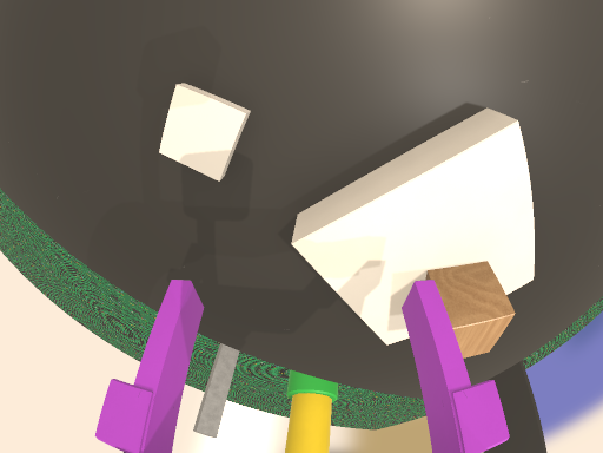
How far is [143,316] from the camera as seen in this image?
211.9cm

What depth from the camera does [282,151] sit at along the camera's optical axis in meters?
0.157

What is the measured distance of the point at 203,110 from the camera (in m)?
0.135

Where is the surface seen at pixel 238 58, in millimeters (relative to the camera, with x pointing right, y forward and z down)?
(-37, 124, -99)

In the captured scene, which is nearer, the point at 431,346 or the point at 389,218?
the point at 431,346

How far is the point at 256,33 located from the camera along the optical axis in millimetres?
115

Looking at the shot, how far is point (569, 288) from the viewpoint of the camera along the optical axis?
0.203m

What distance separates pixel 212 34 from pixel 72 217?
0.263 meters

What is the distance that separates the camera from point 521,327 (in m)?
0.252

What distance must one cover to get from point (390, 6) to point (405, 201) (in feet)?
0.370

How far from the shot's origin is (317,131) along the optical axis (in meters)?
0.147

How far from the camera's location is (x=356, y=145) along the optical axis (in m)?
0.149

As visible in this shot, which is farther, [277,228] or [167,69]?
[277,228]

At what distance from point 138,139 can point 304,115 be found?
0.127m

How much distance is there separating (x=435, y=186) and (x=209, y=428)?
2.045 meters

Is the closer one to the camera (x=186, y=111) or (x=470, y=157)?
(x=470, y=157)

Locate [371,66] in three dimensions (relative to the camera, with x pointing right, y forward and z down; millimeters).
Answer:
(40, 120, -90)
